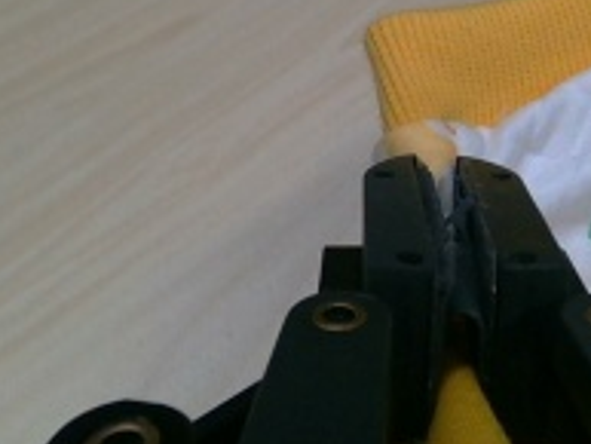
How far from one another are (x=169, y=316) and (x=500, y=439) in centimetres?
16.9

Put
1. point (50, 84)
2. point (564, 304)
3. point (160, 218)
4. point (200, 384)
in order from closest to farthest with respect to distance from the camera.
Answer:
1. point (564, 304)
2. point (200, 384)
3. point (160, 218)
4. point (50, 84)

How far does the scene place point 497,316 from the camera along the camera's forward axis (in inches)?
3.02

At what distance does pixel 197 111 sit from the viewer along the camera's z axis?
10.50 inches

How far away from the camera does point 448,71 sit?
0.329ft

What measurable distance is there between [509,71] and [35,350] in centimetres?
18.8

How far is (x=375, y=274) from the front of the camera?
0.079 meters

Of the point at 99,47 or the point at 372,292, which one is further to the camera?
the point at 99,47

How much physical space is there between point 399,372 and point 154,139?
0.201 meters

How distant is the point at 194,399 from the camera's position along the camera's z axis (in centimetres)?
21.8

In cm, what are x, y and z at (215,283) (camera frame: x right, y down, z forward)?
(-2.6, 2.1, 23.4)

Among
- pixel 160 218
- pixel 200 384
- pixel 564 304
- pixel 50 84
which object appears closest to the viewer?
pixel 564 304

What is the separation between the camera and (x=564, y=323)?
68 millimetres

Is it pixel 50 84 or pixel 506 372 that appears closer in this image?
pixel 506 372

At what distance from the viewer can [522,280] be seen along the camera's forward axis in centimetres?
7.5

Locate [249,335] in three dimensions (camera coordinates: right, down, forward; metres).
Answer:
(-0.014, 0.037, 0.224)

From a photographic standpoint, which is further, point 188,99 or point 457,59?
point 188,99

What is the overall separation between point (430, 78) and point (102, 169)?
184 millimetres

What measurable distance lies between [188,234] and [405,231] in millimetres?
167

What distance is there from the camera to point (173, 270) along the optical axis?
0.782 ft

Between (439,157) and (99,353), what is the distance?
160 mm

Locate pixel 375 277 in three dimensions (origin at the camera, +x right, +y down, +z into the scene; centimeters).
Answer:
(1.0, 0.6, 7.9)

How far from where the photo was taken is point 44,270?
24.5cm
